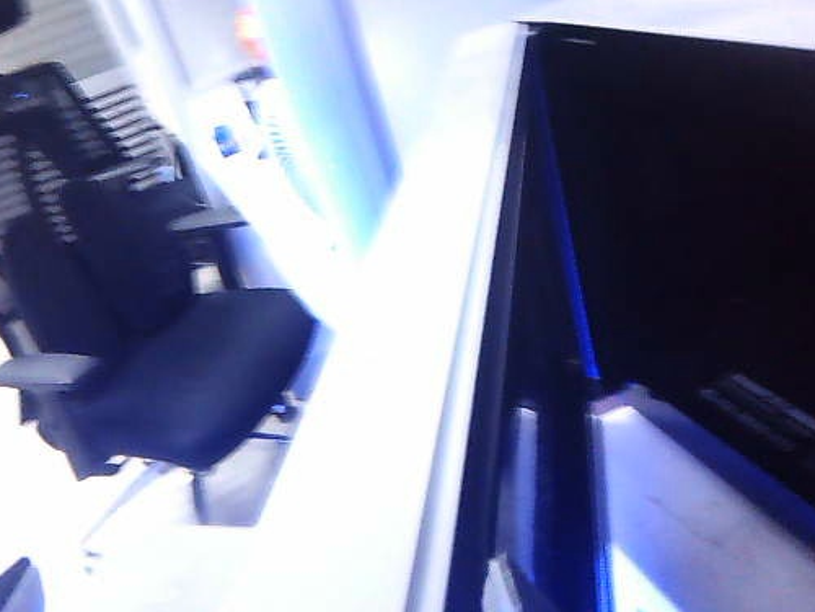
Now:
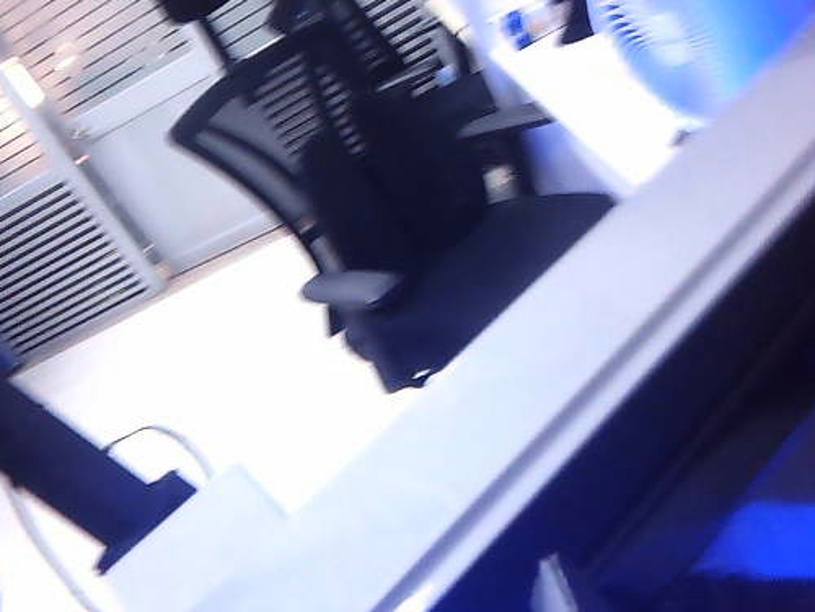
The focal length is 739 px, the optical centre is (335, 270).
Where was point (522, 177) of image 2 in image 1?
[227, 272]
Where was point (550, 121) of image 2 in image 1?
[246, 224]
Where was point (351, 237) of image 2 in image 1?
[50, 320]
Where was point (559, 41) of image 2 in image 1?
[256, 157]
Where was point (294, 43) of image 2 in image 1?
[4, 124]
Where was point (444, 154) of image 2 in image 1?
[152, 245]
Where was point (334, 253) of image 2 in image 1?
[30, 337]
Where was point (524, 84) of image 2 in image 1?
[225, 189]
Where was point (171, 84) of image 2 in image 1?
out of view
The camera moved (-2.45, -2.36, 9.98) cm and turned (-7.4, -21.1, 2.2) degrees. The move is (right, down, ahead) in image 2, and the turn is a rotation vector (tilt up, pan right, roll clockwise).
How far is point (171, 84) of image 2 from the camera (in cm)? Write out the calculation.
Same point in image 1: out of view, so can't triangulate
Estimated depth ≈ 336.9 cm
